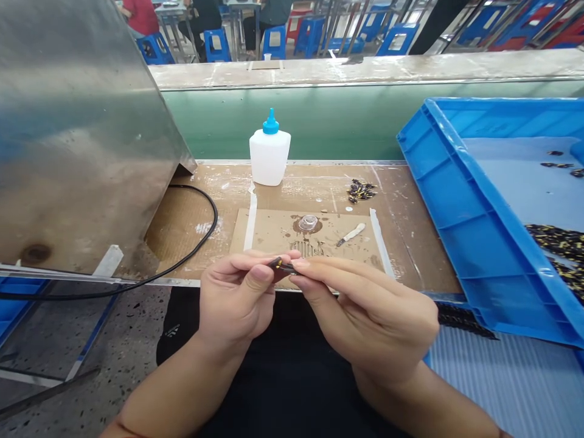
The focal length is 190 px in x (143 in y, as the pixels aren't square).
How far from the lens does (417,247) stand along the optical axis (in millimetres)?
430

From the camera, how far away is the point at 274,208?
0.43m

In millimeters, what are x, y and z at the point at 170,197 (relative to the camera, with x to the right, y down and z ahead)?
(-293, -70, 411)

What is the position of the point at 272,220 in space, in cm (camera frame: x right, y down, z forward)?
(-4.4, 0.5, 40.8)

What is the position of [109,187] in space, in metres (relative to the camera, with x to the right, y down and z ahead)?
(-0.229, -0.054, 0.197)

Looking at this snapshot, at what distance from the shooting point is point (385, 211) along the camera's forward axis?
473mm

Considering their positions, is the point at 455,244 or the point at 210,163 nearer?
the point at 455,244

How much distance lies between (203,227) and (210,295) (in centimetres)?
24.4

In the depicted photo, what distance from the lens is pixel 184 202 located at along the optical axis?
40.8 centimetres

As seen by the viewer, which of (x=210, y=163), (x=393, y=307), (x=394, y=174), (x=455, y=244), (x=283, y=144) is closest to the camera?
(x=393, y=307)

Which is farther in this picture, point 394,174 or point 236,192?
point 394,174

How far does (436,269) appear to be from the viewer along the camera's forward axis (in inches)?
15.98

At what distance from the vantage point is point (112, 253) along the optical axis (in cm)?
20.9

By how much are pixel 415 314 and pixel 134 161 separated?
1.243 feet

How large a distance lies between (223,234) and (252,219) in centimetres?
7.6

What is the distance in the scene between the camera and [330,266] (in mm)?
156

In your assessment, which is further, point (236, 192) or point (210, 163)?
point (210, 163)

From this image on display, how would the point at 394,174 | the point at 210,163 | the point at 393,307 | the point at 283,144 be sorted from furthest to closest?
the point at 394,174, the point at 210,163, the point at 283,144, the point at 393,307

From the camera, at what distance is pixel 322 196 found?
470 millimetres

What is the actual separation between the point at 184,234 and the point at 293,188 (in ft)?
0.95

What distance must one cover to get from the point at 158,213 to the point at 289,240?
0.31 metres

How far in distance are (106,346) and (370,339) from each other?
4.642ft

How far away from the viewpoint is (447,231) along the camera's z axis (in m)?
0.43
